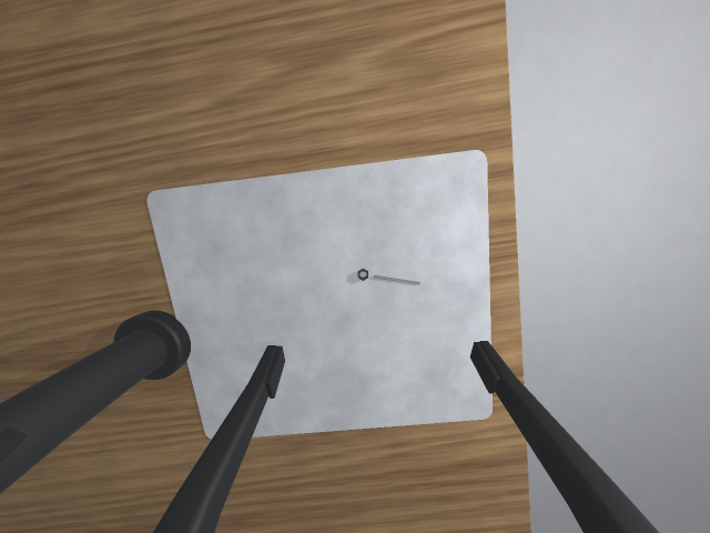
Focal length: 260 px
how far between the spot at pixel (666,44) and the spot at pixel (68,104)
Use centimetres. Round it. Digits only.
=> 149
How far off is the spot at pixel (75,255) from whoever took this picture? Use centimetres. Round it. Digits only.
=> 33
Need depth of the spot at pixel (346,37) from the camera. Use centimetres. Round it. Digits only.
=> 28
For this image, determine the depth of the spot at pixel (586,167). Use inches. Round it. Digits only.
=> 35
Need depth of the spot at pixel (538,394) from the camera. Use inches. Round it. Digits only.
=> 41
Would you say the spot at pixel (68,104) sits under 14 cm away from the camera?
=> nope
